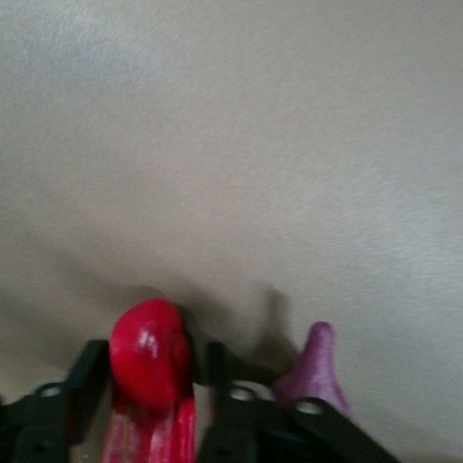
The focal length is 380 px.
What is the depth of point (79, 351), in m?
0.152
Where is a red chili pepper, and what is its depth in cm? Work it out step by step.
Position in the image: (153, 410)
Edges: (114, 380), (191, 382)
Apparent size = √((191 − 114)² + (382 − 380)²) = 77 px
Physical size ≈ 2.7 cm
Distance = focal length × physical size ÷ apparent size = 380 × 2.7 ÷ 77 = 13.3 cm
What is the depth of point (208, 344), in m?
0.149
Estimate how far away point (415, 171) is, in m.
0.133
